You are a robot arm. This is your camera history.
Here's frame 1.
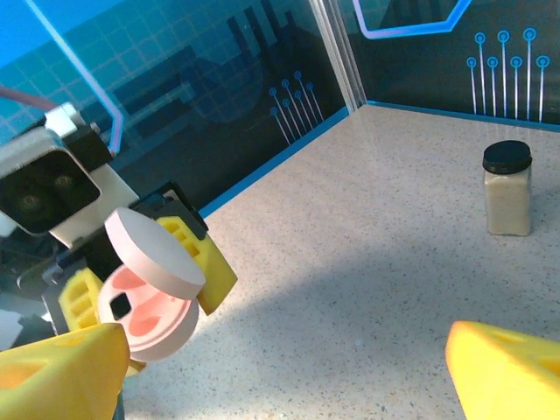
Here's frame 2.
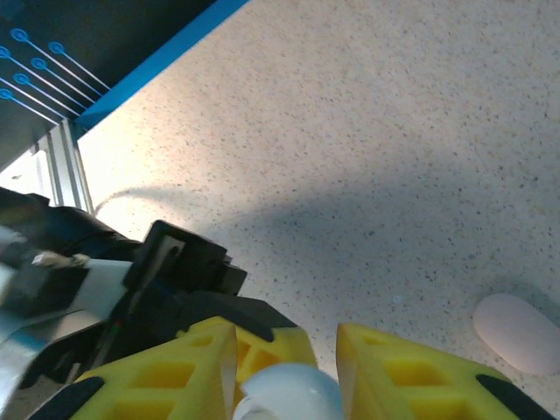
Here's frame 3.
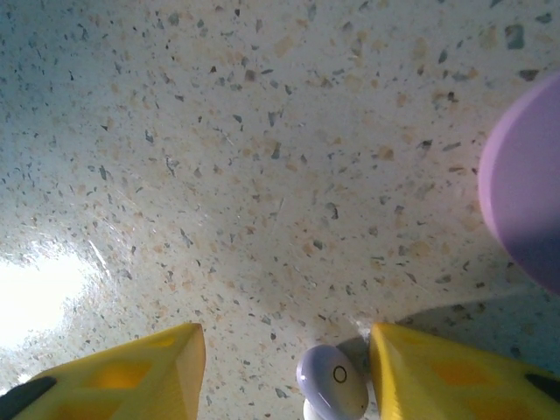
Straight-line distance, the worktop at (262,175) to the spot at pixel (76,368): six centimetres.
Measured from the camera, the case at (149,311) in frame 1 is fourteen centimetres away.
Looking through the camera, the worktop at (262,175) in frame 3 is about ten centimetres away.
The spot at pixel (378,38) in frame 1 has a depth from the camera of seventy-two centimetres.
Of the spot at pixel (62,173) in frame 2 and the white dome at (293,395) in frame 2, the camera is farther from the spot at pixel (62,173) in frame 2.
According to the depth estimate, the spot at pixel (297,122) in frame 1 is eighty-four centimetres from the camera.
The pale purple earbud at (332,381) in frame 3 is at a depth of nine centimetres.
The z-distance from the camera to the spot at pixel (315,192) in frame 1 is sixty-four centimetres.
